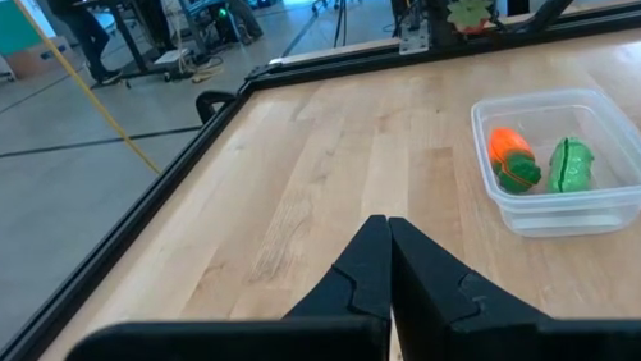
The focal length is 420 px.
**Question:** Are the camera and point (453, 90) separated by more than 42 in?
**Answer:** Nope

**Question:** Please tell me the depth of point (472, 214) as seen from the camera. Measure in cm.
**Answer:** 36.0 cm

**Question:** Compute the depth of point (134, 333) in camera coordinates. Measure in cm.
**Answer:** 3.8 cm

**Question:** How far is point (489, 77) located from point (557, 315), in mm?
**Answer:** 401 mm

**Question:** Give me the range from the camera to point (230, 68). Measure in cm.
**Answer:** 393.8 cm

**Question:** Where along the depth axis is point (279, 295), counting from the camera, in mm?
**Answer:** 349 mm

